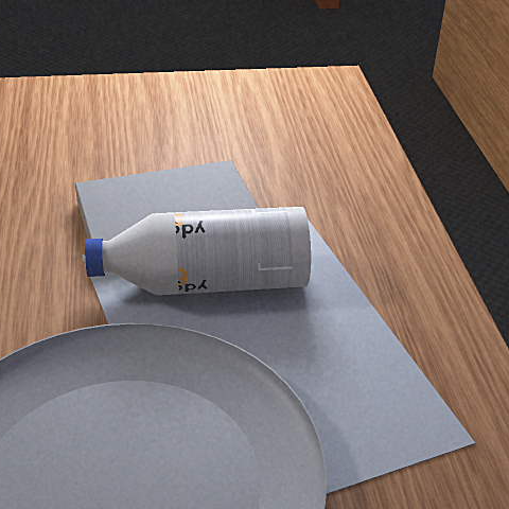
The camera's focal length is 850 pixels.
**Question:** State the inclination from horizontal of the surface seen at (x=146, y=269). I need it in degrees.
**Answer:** 77

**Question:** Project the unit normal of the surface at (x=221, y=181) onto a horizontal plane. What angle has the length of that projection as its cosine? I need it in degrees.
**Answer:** 90

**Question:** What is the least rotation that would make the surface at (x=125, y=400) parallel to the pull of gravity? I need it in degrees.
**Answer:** 90

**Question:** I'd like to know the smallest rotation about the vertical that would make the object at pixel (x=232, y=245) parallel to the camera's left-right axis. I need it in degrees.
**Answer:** 7

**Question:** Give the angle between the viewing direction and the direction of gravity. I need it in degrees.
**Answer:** 51

